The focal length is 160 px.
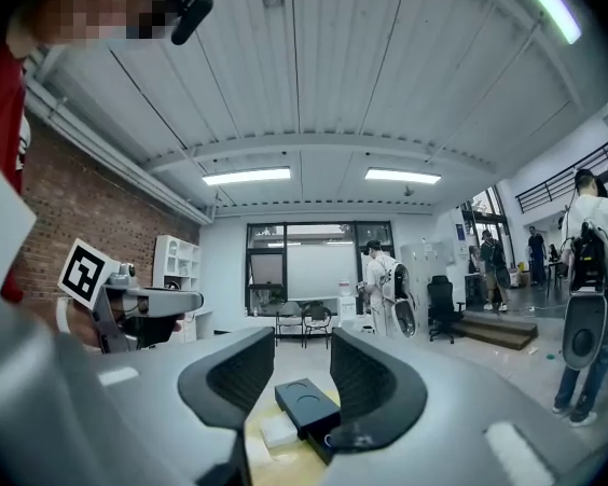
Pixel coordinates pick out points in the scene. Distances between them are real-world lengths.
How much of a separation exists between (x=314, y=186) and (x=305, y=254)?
1.50 m

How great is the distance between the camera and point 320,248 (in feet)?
11.99

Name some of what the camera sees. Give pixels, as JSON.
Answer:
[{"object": "lid", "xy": [305, 398]}]

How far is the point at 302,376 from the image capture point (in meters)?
1.60

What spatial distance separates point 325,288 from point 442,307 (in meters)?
2.37

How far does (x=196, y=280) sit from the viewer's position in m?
2.85

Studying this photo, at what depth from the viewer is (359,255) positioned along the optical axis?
11.662 feet

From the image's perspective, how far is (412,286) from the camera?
2.74 m

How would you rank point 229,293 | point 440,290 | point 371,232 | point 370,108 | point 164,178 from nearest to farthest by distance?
point 370,108 < point 164,178 < point 440,290 < point 229,293 < point 371,232

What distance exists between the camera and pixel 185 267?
2624 millimetres

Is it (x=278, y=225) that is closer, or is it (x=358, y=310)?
(x=358, y=310)

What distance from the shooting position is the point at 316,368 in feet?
5.92

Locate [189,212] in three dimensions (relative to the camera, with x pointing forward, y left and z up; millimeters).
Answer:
(2660, 2176, 583)

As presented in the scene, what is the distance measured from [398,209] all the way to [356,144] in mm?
2389

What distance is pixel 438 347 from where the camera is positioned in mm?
1778

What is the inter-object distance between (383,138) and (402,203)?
2.23 metres

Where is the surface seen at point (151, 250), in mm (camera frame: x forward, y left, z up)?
(1994, 2427, -109)
